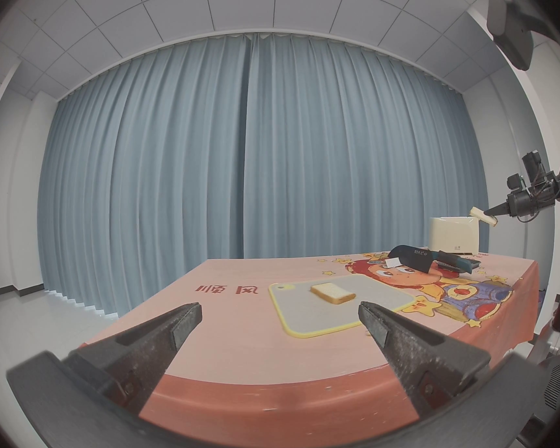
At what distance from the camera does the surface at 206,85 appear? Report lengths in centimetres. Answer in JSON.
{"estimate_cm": 113.7}

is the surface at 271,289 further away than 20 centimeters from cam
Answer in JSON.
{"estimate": true}

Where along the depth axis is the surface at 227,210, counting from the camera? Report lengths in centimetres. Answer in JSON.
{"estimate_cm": 113.3}

